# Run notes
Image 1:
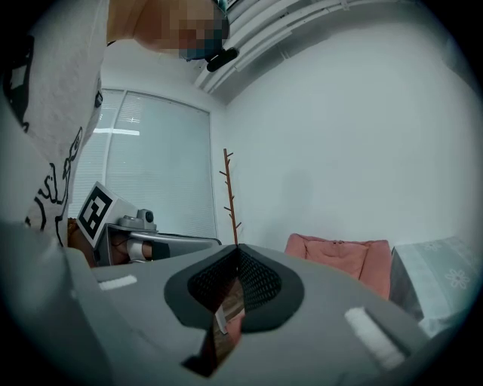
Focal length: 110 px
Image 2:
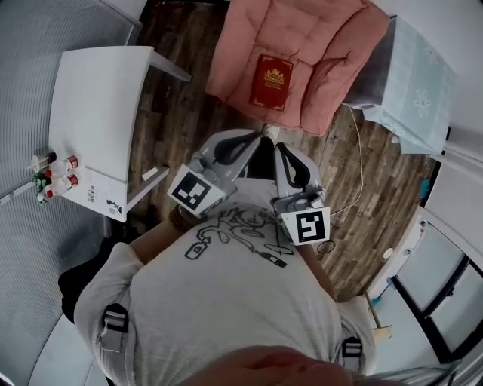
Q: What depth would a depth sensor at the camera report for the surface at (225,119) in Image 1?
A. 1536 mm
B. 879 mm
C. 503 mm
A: A
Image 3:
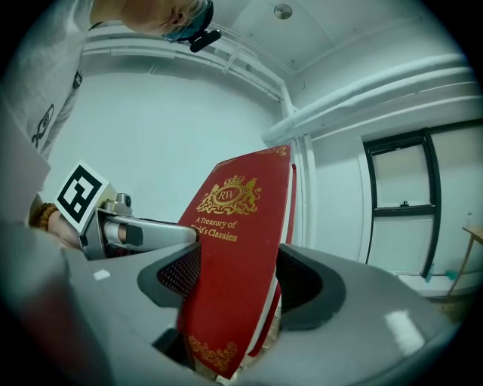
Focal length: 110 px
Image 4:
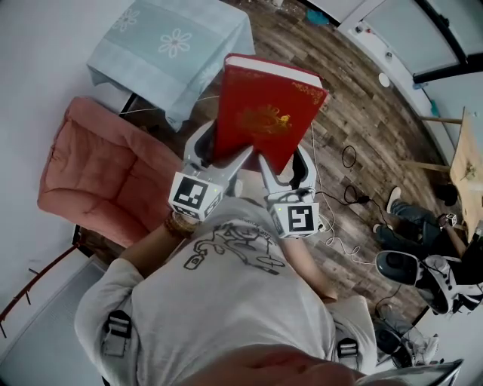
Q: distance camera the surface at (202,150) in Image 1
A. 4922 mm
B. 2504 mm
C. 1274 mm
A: C
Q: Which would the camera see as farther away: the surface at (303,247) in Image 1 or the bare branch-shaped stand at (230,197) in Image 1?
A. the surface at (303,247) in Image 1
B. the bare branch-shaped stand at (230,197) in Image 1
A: B
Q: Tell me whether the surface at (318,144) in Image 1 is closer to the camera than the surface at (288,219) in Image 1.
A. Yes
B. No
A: A
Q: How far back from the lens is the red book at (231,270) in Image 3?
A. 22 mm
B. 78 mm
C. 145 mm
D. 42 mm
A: B
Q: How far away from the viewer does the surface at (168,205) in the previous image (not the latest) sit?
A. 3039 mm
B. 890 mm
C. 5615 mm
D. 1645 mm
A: B
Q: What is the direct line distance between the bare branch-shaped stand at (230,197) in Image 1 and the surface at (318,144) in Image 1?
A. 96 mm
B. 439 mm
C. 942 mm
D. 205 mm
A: C
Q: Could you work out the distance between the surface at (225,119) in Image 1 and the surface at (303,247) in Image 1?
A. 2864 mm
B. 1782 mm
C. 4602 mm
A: B
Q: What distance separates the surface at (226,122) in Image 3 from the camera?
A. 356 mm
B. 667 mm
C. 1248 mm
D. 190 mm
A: C
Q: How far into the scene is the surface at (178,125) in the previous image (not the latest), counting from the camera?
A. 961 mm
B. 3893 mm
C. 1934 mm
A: A
